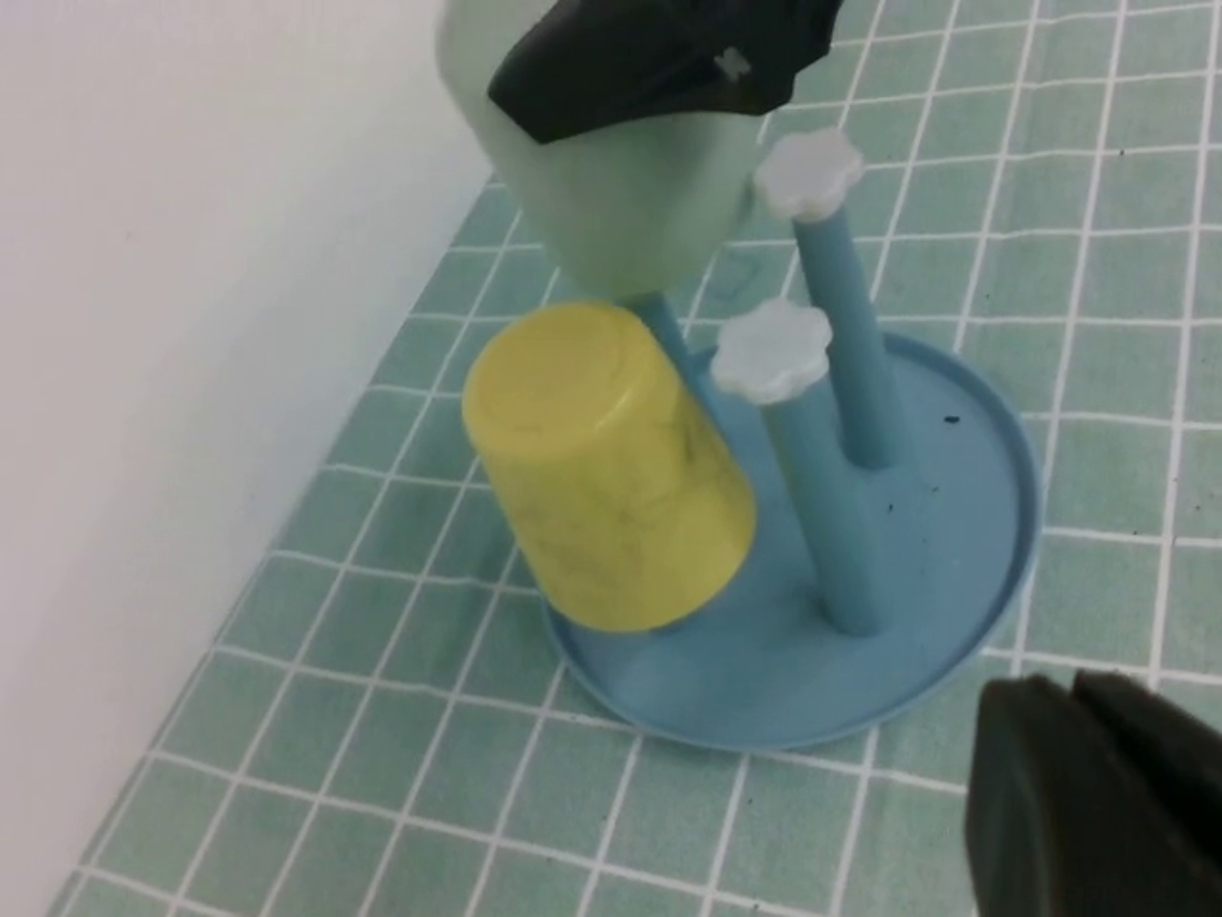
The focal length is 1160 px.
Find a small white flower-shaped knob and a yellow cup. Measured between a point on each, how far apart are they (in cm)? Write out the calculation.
Small white flower-shaped knob: at (770, 358), depth: about 29.1 cm
Yellow cup: at (625, 497), depth: about 31.3 cm
Difference across the image: about 5.1 cm
Depth difference = 31.3 - 29.1 = 2.2 cm
Distance = sqrt(difference across the image^2 + depth difference^2) = sqrt(5.1^2 + 2.2^2) = 5.6 cm
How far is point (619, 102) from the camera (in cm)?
26.8
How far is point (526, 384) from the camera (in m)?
0.312
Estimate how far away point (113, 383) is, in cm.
42.3
